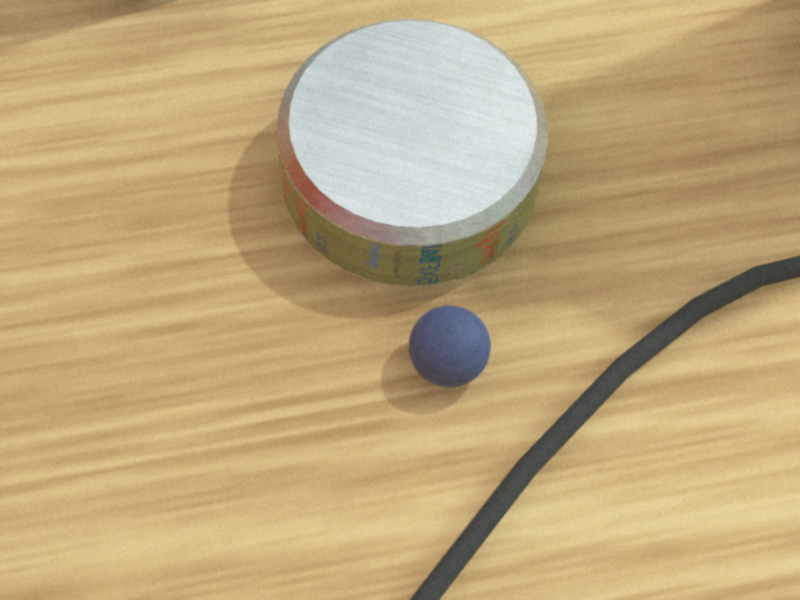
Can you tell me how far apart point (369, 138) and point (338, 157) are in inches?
0.46

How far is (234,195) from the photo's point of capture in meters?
0.447

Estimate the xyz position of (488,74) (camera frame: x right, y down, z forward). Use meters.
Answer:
(0.028, -0.071, 0.429)

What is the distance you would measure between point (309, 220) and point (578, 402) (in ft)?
0.327

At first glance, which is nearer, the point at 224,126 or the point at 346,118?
the point at 346,118

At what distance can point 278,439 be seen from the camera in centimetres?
40.9

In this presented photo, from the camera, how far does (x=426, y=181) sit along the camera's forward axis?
411 mm

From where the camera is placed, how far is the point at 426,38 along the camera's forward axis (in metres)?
0.435

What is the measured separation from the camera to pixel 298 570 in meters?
0.391

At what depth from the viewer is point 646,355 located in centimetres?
41.8

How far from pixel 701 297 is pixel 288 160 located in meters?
0.136

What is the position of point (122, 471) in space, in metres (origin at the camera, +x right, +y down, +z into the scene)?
(-0.082, 0.051, 0.403)

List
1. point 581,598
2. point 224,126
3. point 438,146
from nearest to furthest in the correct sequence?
point 581,598, point 438,146, point 224,126

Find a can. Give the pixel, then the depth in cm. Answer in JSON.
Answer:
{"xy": [411, 151], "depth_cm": 41.5}

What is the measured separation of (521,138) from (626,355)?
0.074m

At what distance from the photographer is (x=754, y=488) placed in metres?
0.406

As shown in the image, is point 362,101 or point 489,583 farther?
point 362,101

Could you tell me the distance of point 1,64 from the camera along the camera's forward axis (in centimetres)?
46.9
